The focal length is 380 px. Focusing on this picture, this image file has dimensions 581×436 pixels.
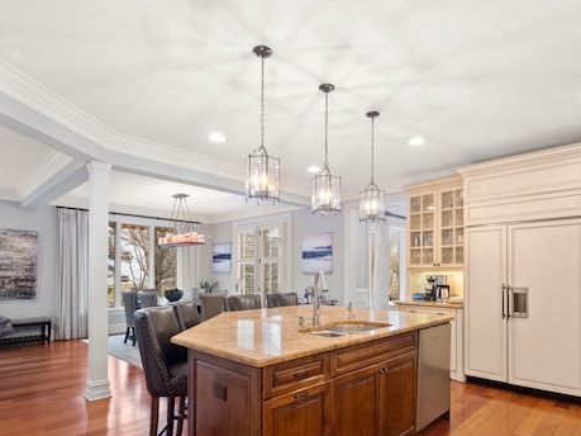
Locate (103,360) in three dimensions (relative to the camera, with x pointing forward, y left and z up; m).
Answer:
(3.99, 1.91, -1.47)

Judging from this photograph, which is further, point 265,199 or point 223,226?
point 223,226

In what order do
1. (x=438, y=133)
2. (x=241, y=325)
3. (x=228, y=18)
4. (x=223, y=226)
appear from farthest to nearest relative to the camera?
(x=223, y=226) → (x=438, y=133) → (x=241, y=325) → (x=228, y=18)

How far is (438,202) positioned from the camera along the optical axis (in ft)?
16.0

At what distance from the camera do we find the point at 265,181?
9.31ft

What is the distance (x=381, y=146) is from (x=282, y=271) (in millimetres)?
4008

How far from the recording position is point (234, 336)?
222 centimetres

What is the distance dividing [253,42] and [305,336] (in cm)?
181

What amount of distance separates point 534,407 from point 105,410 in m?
4.03

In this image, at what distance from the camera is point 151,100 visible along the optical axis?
3.30 meters

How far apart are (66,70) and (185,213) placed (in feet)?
21.3

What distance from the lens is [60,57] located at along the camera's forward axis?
271cm

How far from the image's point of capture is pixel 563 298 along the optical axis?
3492 mm

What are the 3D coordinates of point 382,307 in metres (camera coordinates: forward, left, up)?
(6.77, -1.69, -1.63)

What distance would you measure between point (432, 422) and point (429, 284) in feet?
7.80

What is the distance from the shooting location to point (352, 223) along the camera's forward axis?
256 inches

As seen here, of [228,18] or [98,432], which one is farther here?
[98,432]

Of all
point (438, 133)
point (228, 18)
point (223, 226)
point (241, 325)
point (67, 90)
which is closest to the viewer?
point (228, 18)

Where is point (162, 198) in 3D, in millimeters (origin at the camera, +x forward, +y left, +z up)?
(7651, 2433, 352)

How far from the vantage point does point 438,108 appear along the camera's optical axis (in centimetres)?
325

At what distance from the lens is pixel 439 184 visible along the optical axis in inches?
191

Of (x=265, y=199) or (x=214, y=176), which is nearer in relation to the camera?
(x=265, y=199)

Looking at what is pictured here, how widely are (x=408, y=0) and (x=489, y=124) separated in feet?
6.64
